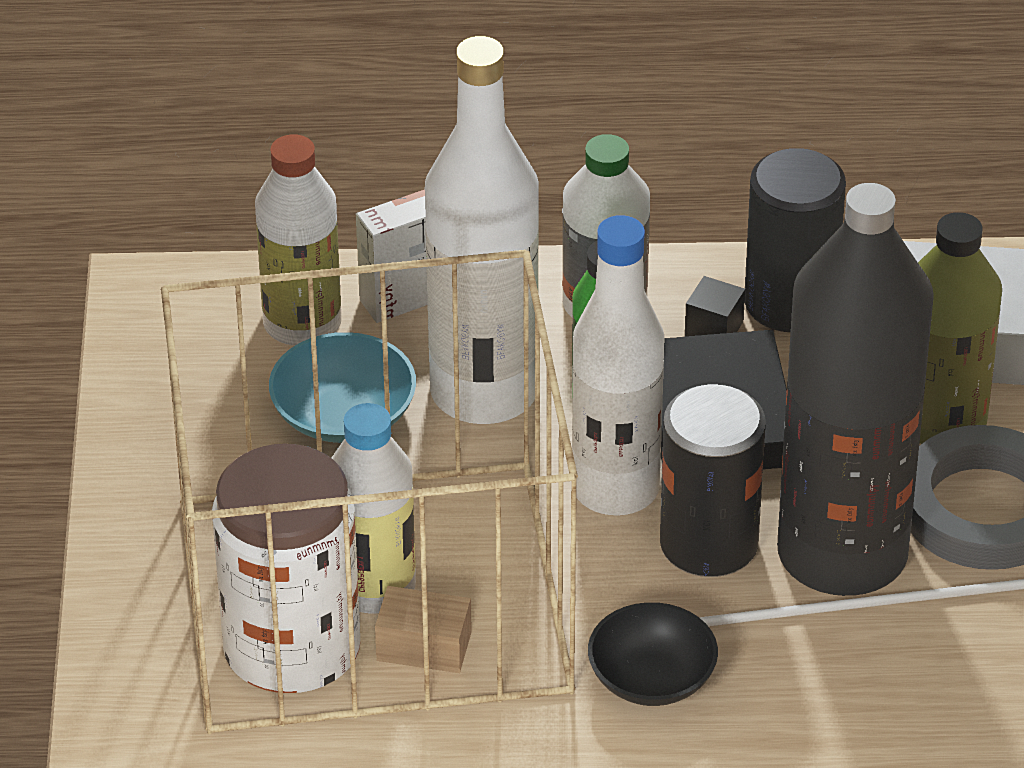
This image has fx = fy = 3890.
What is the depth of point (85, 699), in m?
2.508
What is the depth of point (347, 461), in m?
2.484
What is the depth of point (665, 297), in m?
2.779
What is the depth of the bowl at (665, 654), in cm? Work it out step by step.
True span ≈ 8.3 cm
Opposite edges: (588, 654), (717, 654)
Span in pixels = 717 − 588 = 129 px
Distance = focal length × true span ÷ span in pixels = 3890 × 8.3 ÷ 129 = 250.3 cm
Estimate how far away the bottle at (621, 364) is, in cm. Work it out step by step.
True span ≈ 5.9 cm
Opposite edges: (573, 364), (663, 365)
Span in pixels = √((663 − 573)² + (365 − 364)²) = 90 px
Distance = focal length × true span ÷ span in pixels = 3890 × 5.9 ÷ 90 = 255.0 cm
